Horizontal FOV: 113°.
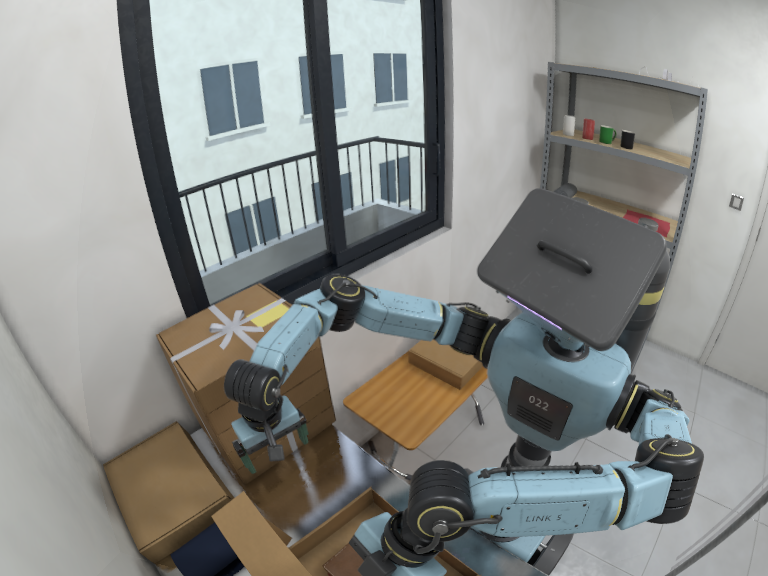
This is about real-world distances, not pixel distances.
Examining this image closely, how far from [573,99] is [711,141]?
37.54 inches

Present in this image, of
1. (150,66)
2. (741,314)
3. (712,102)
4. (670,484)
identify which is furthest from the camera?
(741,314)

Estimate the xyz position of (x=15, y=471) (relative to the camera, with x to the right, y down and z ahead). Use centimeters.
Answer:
(-55.5, 27.6, 35.3)

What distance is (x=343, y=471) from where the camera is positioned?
100.9 cm

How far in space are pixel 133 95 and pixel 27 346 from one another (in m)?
0.663

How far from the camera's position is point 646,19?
5.132 ft

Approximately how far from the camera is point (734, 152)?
1539mm

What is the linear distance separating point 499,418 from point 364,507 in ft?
4.385

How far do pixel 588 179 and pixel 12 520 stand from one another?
9.780 feet

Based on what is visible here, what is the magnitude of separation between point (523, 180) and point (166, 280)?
2083 millimetres

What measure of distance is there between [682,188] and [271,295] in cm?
241.4

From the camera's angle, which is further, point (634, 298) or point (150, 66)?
point (150, 66)

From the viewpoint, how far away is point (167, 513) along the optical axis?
2.578ft

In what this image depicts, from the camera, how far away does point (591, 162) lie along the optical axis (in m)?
2.280

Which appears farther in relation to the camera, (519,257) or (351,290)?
(351,290)

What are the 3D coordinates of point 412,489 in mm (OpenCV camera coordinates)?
(30, 210, 370)

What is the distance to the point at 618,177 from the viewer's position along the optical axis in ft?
7.165

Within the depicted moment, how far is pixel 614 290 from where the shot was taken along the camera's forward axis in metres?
0.501

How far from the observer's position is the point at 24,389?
56.8 centimetres

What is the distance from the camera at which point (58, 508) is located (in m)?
0.428

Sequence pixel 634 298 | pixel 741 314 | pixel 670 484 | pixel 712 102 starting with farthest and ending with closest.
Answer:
pixel 741 314, pixel 712 102, pixel 634 298, pixel 670 484

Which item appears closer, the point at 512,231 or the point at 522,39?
the point at 512,231

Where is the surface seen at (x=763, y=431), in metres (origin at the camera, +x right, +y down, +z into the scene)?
(2.453, 0.928, 1.544)
